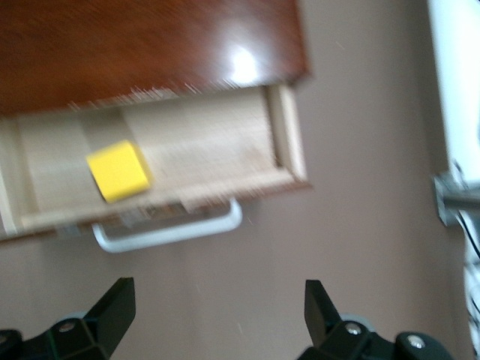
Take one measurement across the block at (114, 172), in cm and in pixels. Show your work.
Real span ≈ 5.8 cm
Edge pixels: (95, 180), (145, 161)
Span in the image = sqrt((145 - 95)^2 + (180 - 161)^2) = 53 px
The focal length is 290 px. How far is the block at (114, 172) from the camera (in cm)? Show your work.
Distance = focal length * real span / span in the image = 290 * 5.8 / 53 = 31.7 cm
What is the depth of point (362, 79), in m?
0.54
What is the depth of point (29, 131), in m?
0.34
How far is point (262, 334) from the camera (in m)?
0.52
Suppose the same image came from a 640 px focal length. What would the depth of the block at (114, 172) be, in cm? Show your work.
Distance = focal length * real span / span in the image = 640 * 5.8 / 53 = 70.0 cm
